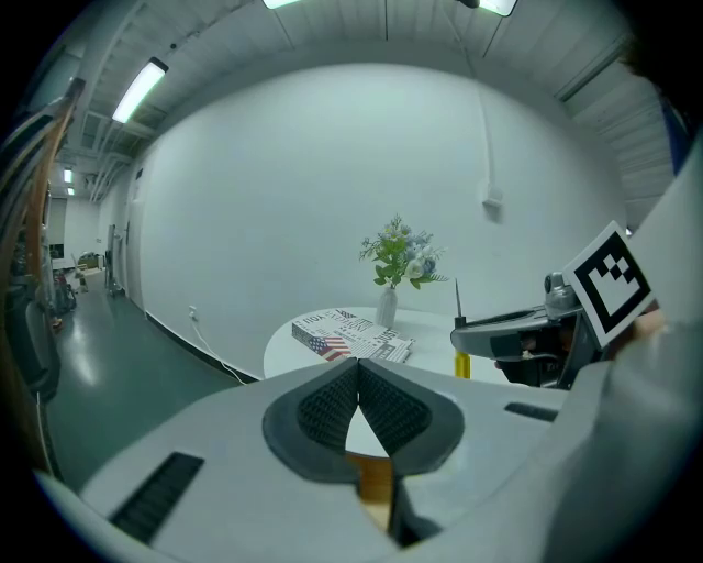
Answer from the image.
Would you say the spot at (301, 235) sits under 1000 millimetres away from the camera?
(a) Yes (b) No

a

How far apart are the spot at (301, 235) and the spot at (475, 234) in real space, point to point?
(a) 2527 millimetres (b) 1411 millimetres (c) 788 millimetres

c

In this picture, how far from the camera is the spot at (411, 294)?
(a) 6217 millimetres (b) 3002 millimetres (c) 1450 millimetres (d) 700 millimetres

d

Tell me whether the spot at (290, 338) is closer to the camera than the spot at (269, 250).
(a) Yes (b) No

a

